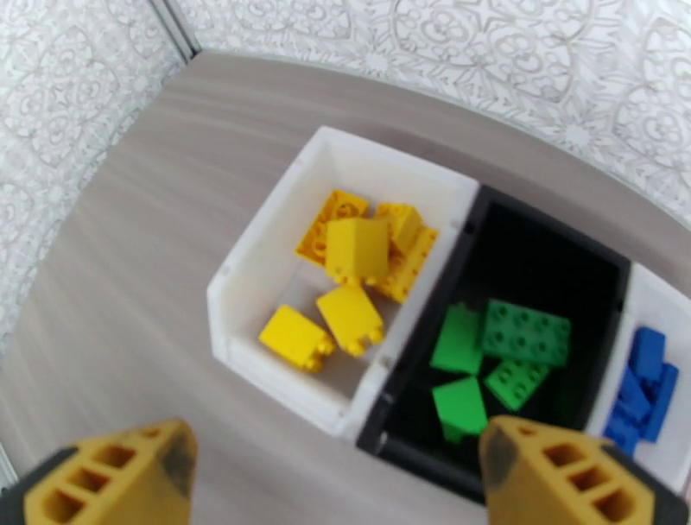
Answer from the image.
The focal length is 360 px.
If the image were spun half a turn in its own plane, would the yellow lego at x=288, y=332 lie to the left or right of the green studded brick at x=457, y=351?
right
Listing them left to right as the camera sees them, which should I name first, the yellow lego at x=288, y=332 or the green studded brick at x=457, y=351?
the yellow lego
